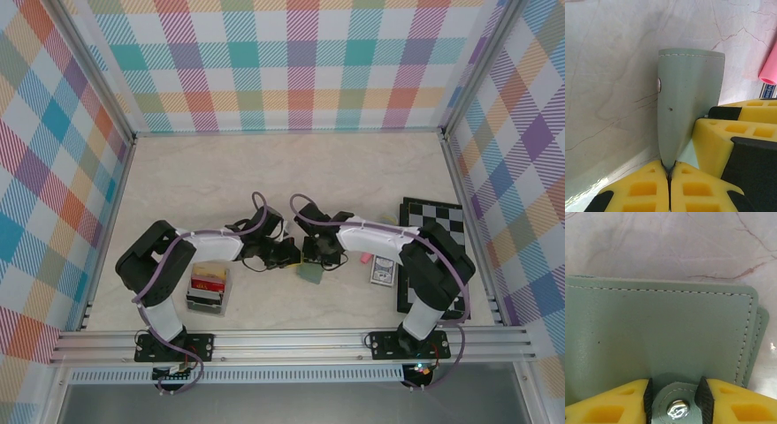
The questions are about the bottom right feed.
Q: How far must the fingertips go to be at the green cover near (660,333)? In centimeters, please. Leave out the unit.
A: 2.6
